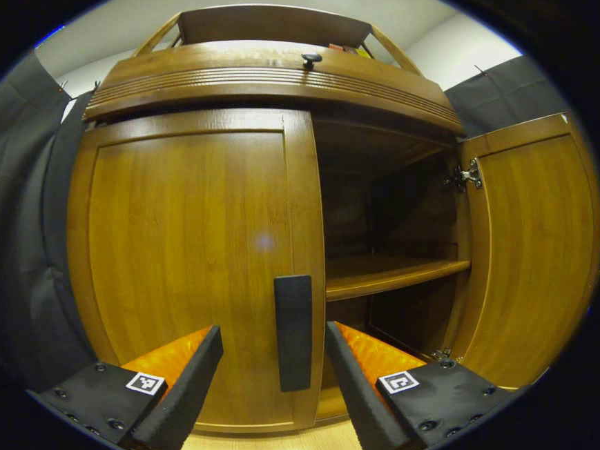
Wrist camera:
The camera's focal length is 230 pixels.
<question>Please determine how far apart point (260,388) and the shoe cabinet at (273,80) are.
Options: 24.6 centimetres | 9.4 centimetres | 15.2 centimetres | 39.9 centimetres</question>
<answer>39.9 centimetres</answer>
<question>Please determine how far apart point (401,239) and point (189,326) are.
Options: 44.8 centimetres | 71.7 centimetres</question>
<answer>44.8 centimetres</answer>
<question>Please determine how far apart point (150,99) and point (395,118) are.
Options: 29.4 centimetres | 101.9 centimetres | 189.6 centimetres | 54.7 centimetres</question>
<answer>29.4 centimetres</answer>
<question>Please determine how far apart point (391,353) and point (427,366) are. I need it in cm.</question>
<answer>2.9 centimetres</answer>
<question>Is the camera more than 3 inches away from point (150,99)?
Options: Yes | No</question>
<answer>Yes</answer>
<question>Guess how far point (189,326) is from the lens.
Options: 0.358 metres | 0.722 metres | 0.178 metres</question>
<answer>0.178 metres</answer>
